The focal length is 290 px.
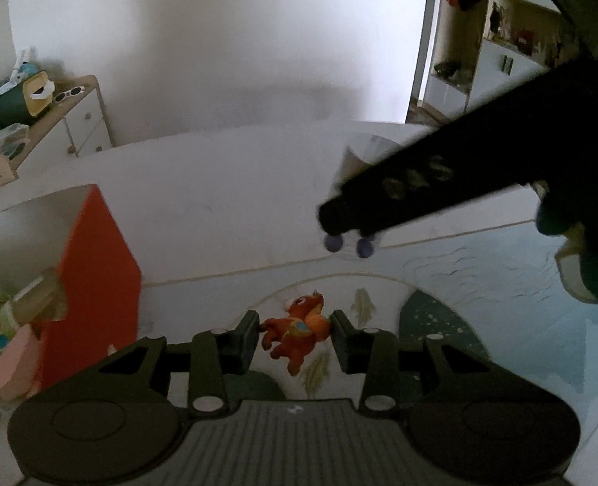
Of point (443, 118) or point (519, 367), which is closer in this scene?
point (519, 367)

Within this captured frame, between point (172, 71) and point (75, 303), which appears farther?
point (172, 71)

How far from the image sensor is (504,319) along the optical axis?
229 mm

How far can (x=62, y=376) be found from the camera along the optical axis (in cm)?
9.8

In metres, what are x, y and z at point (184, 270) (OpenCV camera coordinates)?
(-0.107, 0.026, 0.259)

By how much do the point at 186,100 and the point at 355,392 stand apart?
3.612 feet

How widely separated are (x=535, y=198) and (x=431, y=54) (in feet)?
8.793

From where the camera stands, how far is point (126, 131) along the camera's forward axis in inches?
37.58

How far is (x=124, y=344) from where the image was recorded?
0.598 ft

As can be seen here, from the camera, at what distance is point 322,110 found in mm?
1121

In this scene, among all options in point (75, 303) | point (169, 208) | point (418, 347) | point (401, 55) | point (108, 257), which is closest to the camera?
point (418, 347)

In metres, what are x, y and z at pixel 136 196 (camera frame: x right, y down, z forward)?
(-0.209, -0.061, 0.333)

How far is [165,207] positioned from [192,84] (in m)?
0.836

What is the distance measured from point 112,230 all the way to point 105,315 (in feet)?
0.225

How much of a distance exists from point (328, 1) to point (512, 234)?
992mm

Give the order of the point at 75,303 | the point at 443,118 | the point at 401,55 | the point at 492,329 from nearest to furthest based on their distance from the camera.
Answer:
the point at 75,303 → the point at 492,329 → the point at 401,55 → the point at 443,118

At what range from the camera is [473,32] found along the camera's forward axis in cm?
180.5

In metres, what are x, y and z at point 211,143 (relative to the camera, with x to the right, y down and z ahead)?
(-0.135, -0.153, 0.419)

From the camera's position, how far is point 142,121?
0.949m

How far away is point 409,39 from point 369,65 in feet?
0.733

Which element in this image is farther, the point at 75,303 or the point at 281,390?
the point at 281,390

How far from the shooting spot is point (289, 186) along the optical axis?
1.144ft

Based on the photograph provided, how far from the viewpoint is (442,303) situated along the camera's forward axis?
0.796 feet
